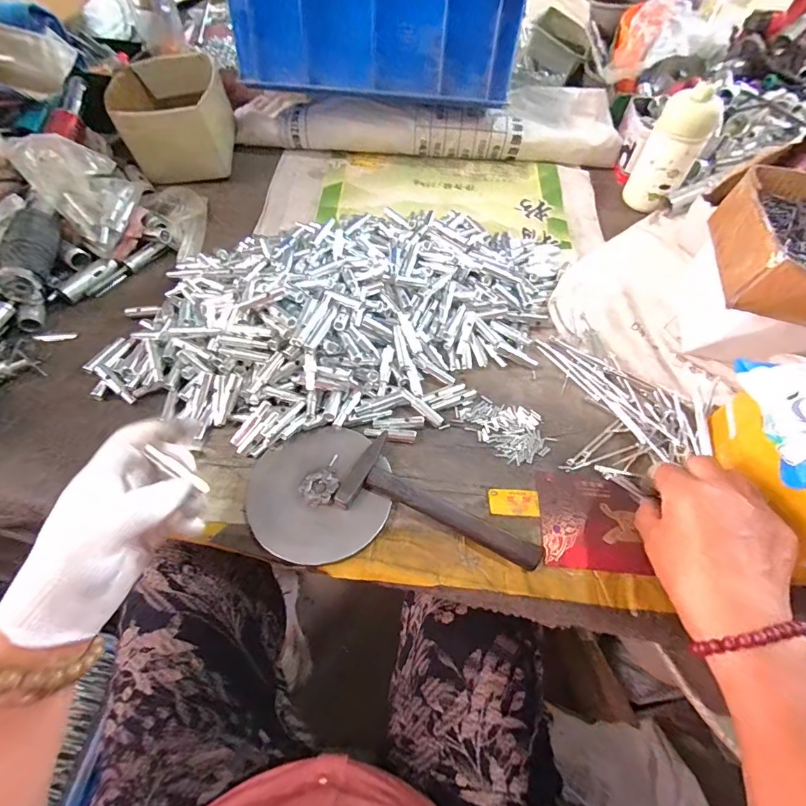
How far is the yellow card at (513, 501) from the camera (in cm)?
38.0
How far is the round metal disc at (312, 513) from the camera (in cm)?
37.2
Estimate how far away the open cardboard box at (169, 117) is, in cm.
62.7
